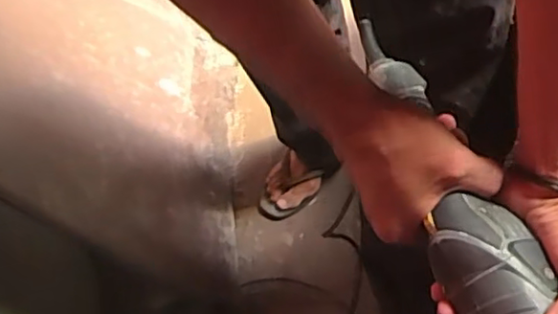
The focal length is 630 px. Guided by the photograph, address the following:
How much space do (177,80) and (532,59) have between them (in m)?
0.993

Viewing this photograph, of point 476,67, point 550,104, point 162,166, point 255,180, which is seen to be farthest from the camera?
point 255,180

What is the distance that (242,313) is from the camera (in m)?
1.045

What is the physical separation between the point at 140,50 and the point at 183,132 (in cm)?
18.1

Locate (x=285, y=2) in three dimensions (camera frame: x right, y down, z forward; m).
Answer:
(0.006, -0.088, 0.378)

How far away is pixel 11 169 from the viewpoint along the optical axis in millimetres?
840

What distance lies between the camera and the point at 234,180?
126.5cm

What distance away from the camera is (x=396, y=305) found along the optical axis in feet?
2.994

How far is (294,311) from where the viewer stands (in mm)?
1044

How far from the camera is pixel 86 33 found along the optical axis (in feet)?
3.828

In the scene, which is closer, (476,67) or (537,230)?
(537,230)

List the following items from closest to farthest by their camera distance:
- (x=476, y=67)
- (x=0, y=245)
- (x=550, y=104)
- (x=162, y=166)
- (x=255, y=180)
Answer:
(x=550, y=104) < (x=476, y=67) < (x=0, y=245) < (x=162, y=166) < (x=255, y=180)

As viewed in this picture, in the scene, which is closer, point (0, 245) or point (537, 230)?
point (537, 230)

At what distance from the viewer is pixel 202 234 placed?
108.0 centimetres

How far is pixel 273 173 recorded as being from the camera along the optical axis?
124.5 centimetres

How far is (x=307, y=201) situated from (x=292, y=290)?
0.183 m

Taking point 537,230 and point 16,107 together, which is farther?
point 16,107

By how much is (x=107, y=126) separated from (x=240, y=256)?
29.5cm

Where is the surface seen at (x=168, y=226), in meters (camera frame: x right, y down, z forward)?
(-0.165, 0.110, 1.029)

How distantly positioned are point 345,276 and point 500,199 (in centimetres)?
66.3

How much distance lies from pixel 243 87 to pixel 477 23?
89.5 cm

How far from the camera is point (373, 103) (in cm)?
39.2

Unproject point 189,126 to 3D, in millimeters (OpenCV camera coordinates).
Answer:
(-159, -53, 1260)
